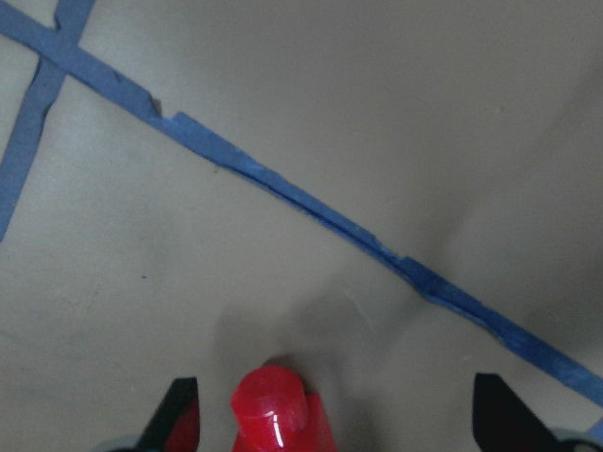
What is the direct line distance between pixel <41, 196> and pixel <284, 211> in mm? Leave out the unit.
88
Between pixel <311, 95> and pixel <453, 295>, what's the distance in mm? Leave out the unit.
84
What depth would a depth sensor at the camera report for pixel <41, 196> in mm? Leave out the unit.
161
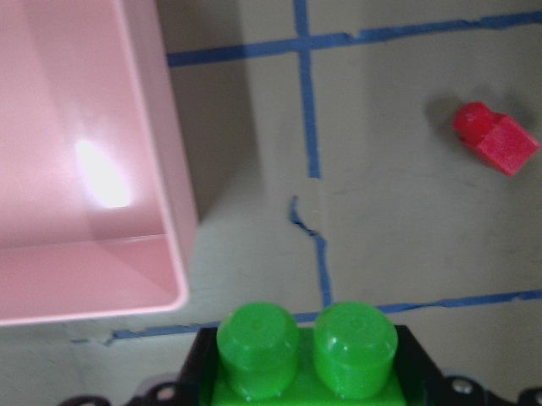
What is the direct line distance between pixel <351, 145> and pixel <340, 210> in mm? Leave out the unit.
56
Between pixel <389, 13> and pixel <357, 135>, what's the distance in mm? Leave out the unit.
92
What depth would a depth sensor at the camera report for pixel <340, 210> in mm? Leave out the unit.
338
